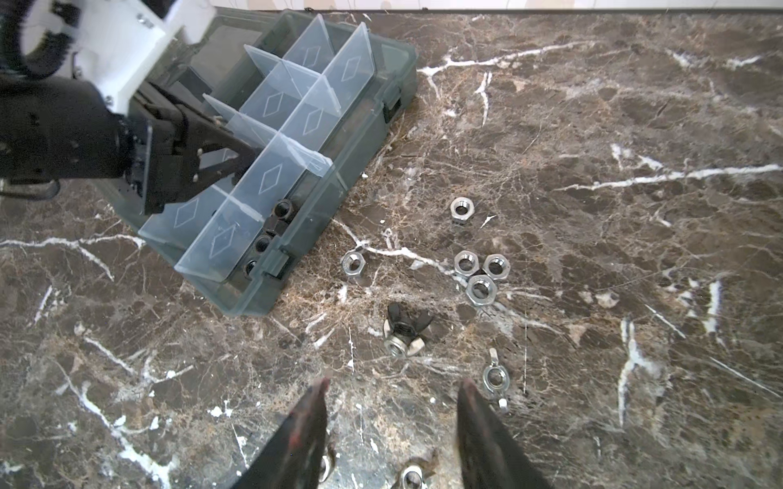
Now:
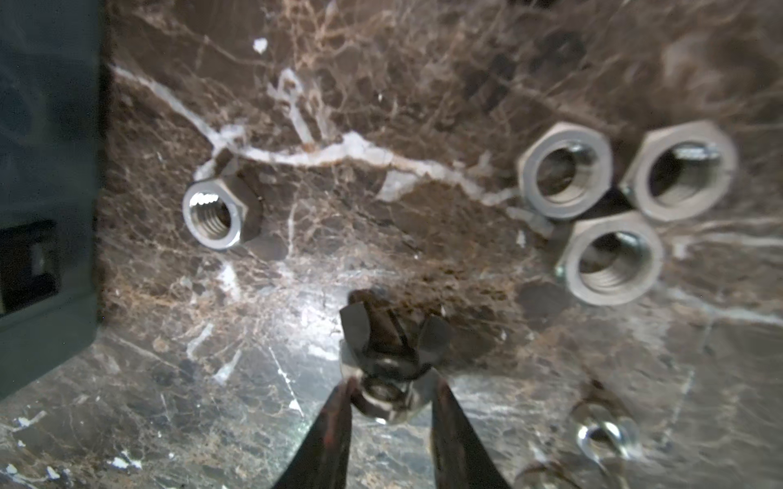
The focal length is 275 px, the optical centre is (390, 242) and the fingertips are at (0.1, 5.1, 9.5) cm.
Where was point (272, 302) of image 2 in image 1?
[358, 304]
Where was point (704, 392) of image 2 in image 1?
[532, 360]
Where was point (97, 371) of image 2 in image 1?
[248, 337]
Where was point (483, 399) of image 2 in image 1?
[443, 361]
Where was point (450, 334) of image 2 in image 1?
[430, 323]
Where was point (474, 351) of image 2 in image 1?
[440, 334]
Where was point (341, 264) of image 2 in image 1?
[391, 290]
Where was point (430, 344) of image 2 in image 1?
[422, 322]
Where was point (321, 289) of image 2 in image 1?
[381, 300]
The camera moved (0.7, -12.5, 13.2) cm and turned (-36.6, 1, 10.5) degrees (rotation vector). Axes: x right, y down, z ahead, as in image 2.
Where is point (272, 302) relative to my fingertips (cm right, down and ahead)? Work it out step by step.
Match in image 1: (358, 304)
Lens distortion: small
With the camera's turn undone = (358, 304) rotated by (36.6, -1, -10.5) degrees = (346, 127)
Disparity in y = 127 − 302 = -175 px
Pixels from centre = 127 − 242 = -115 px
Depth = (focal length × move down − pixels from centre × move ahead) ÷ disparity = (275 × (-12.5) − (-115) × 13.2) ÷ (-175) = (-3437.5 − (-1518)) ÷ (-175) = -1919.5 ÷ (-175) = 11.0 cm
Right of the camera ≈ -4.7 cm
Down from the camera ≈ 2.2 cm
From the fingertips = (right, down, depth) − fingertips = (-4.7, 2.2, 11.0) − (0.1, 5.1, 9.5) = (-4.8, -2.9, 1.5) cm
Between the fingers? no
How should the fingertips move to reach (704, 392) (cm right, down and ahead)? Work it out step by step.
Match in image 1: (532, 360)
Lens distortion: small
With the camera's turn undone = (532, 360) rotated by (36.6, -1, -10.5) degrees = (524, 151)
Disparity in y = 151 − 392 = -241 px
Pixels from centre = 151 − 242 = -91 px
Depth = (focal length × move down − pixels from centre × move ahead) ÷ disparity = (275 × (-12.5) − (-91) × 13.2) ÷ (-241) = (-3437.5 − (-1201.2)) ÷ (-241) = -2236.3 ÷ (-241) = 9.3 cm
Right of the camera ≈ 10.7 cm
Down from the camera ≈ 4.8 cm
From the fingertips = (right, down, depth) − fingertips = (10.7, 4.8, 9.3) − (0.1, 5.1, 9.5) = (10.6, -0.3, -0.2) cm
Between the fingers? no
